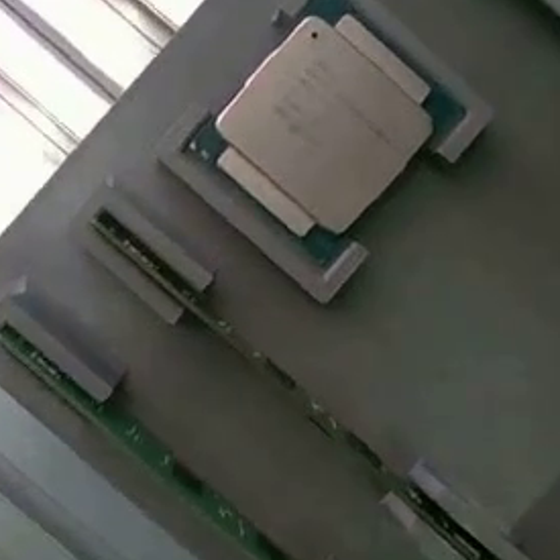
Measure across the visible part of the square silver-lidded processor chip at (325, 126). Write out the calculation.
Physical size ≈ 4.2 cm
Endpoints: (260, 68), (389, 183)
Apparent size = √((389 − 260)² + (183 − 68)²) = 173 px
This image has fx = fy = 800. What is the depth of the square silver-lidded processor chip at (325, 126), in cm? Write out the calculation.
Depth = focal length × physical size / apparent size = 800 × 4.2 / 173 = 19.4 cm
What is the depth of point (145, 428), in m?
0.21
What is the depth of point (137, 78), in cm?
21.1
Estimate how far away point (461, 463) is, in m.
0.21
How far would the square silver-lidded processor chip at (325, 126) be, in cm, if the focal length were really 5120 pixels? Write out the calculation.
Depth = focal length × physical size / apparent size = 5120 × 4.2 / 173 = 124.3 cm
